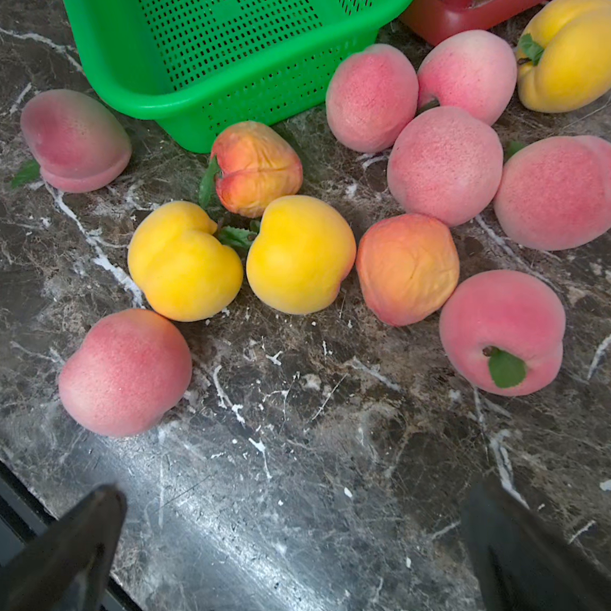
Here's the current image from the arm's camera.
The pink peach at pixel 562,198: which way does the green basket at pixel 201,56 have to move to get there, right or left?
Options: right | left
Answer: right
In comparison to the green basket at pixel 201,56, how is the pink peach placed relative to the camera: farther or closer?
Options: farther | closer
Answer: closer
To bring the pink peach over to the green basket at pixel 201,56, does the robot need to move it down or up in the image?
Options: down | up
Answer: up
